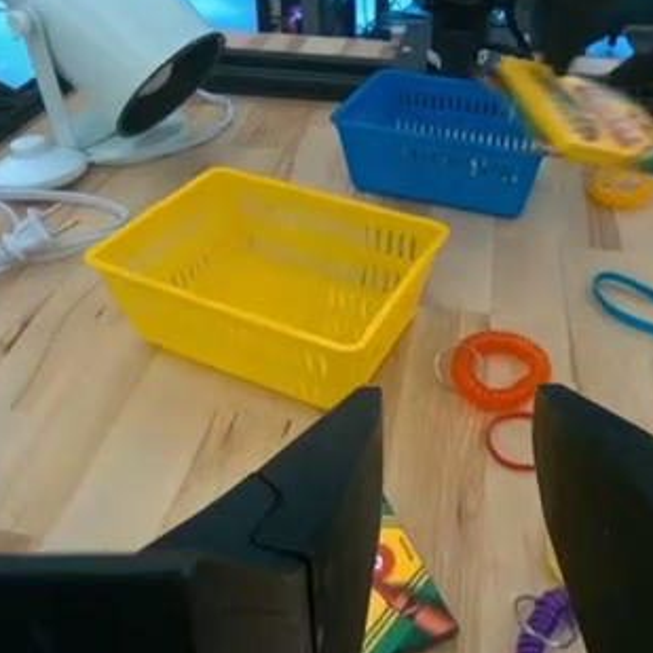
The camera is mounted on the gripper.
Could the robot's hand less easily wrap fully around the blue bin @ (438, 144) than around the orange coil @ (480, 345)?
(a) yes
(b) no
a
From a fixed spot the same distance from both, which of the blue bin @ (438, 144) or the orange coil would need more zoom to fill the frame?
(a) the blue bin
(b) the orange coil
b
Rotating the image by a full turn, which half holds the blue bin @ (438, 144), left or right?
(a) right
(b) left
a
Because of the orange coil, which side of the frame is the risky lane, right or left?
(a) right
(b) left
a
